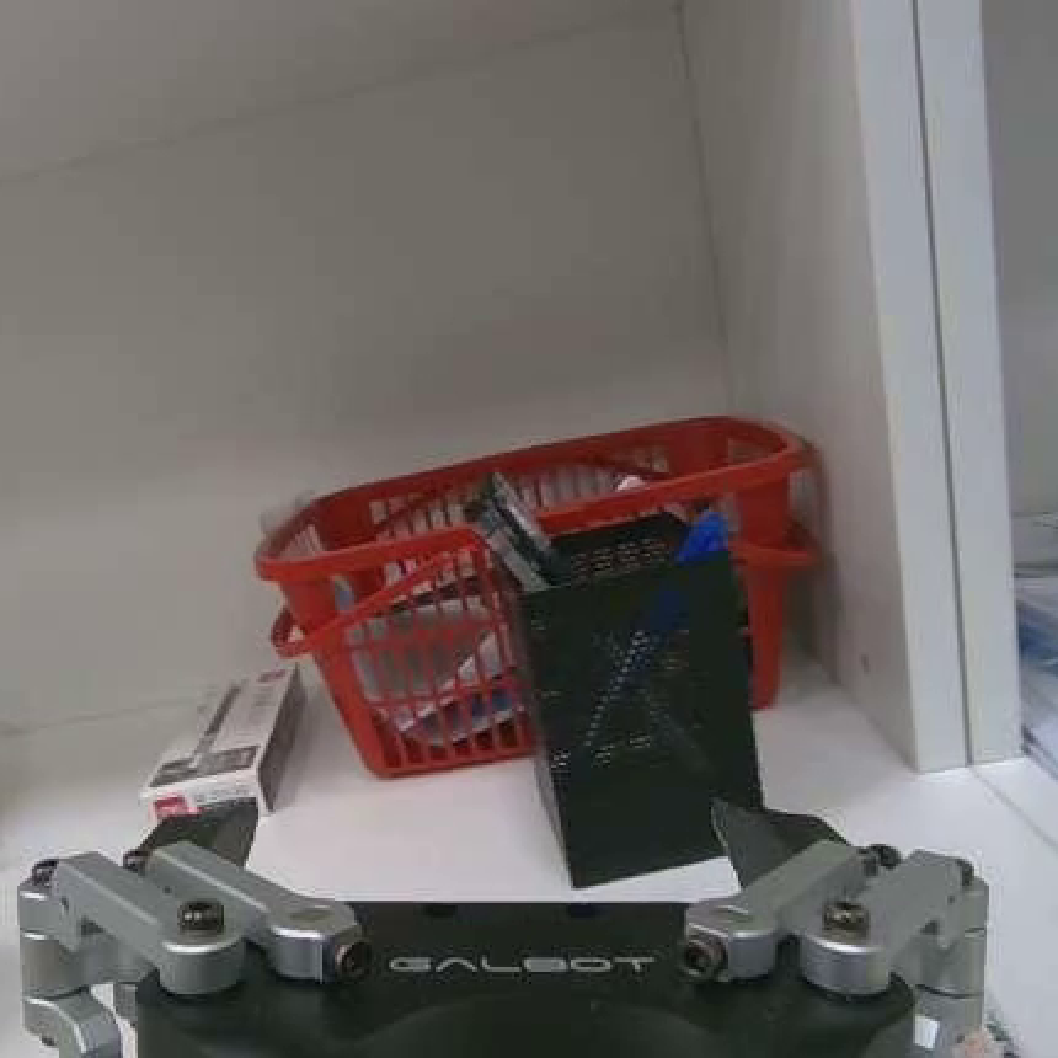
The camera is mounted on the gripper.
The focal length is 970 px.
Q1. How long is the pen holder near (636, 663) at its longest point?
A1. 13.0 cm

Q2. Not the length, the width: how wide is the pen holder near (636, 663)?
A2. 7.3 cm

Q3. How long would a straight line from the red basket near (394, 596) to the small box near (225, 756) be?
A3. 13.3 cm

